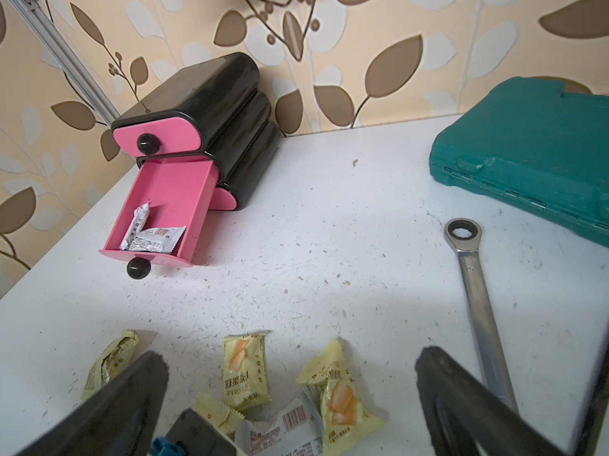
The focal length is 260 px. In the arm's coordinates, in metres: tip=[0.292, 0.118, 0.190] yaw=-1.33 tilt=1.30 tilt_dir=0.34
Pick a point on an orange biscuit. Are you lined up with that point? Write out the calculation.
Orange biscuit: at (245, 373)
Spot straight below the gripper: (357, 452)
Gap right in the image ≈ -0.098 m
Gap up in the image ≈ 0.059 m
Image right, in the arm's axes = (cos(yaw), sin(yaw)) = (cos(-1.33), sin(-1.33)) = (0.238, -0.971)
Image up, in the arm's axes = (-sin(yaw), cos(yaw)) = (0.971, 0.238)
Move = gap right · image right + gap up · image up = -0.098 · (0.238, -0.971) + 0.059 · (0.971, 0.238) = (0.034, 0.109) m
New position = tip + move = (0.292, 0.118) + (0.034, 0.109) = (0.326, 0.227) m
Distance to move = √(0.034² + 0.109²) = 0.114 m
Lined up (within 0.02 m)? 0.114 ≥ 0.02, so no
